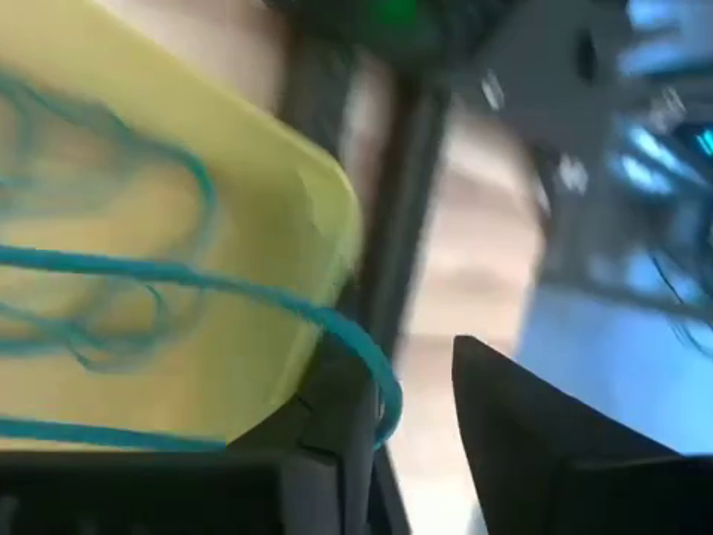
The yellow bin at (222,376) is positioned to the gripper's left.
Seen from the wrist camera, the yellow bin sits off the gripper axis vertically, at 5.1 cm down.
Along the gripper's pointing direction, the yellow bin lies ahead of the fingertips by 6.8 cm.
